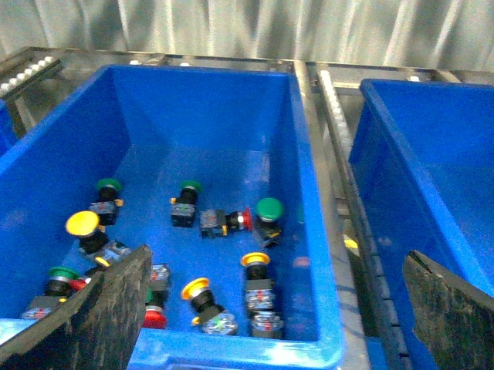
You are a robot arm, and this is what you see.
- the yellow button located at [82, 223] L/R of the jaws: Left.
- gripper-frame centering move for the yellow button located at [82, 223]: Left: 0.227 meters, down: 0.173 meters.
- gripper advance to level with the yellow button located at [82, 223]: 0.255 meters.
